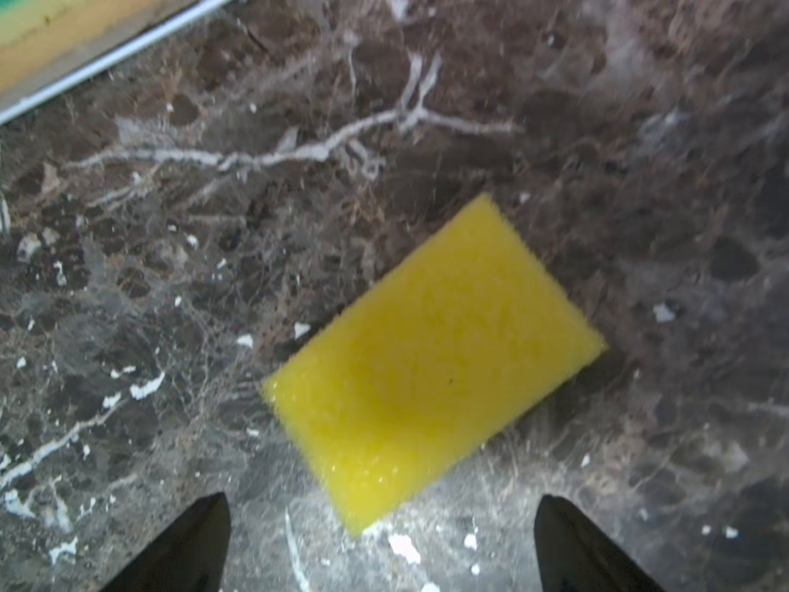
Input: If the yellow sponge at x=465, y=335 tows the green sponge at x=6, y=0 behind it, which way is the pair heading in the image, left or right?
Output: right
Input: Which is nearer the left edge of the frame, the green sponge at x=6, y=0 or the yellow sponge at x=465, y=335?
Output: the green sponge
